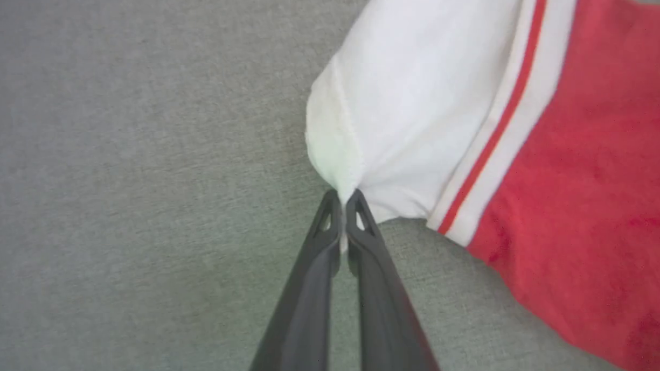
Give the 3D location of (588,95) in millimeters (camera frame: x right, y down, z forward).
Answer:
(106, -37, 101)

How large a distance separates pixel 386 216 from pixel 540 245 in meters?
0.06

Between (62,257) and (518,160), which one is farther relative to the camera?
(62,257)

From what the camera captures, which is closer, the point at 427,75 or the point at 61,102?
the point at 427,75

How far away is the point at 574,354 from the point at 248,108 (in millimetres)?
192

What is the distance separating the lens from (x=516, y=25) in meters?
0.11

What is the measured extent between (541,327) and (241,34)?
0.20 meters

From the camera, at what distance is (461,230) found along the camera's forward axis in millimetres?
107

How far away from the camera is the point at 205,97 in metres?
0.12

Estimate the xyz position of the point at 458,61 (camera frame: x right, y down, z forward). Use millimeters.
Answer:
(55, -53, 108)

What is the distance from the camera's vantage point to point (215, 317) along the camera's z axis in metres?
0.13

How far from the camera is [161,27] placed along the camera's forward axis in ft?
0.42

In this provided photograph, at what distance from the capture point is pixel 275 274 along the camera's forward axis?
0.402 feet

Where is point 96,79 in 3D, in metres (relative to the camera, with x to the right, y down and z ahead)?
(-0.122, -0.055, 0.132)

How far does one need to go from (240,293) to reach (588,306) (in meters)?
0.15

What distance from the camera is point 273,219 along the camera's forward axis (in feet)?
0.40

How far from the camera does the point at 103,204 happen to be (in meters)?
0.13

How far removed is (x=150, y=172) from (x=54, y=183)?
2.32 inches

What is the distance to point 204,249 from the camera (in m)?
0.12

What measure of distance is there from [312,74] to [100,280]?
0.15 metres
